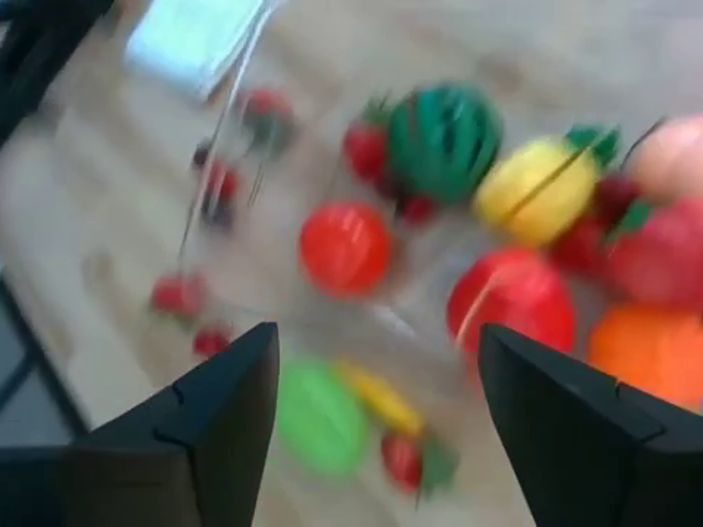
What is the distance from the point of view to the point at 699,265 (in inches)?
7.61

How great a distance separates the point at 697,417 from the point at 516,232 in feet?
0.60

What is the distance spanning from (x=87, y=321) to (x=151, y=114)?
18.0cm

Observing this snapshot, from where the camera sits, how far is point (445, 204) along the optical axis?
291 mm

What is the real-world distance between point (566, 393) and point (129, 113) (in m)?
0.44

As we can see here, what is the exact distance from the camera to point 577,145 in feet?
0.78

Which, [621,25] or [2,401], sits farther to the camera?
[2,401]

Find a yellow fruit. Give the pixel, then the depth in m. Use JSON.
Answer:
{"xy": [541, 191], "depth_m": 0.229}

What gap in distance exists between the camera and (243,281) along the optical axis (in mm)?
334

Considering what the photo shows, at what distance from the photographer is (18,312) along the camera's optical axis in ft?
1.36

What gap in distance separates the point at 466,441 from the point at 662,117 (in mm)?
205

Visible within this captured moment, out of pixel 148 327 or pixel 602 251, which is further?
pixel 148 327

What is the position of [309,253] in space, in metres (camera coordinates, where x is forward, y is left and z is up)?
(0.271, 0.024, 0.005)

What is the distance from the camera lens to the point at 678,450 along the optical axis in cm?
5.7

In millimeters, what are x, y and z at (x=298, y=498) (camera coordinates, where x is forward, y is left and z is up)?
(289, 33, -143)

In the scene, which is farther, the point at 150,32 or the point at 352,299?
the point at 150,32

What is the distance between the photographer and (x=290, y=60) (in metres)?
0.36

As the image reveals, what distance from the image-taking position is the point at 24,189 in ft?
1.47
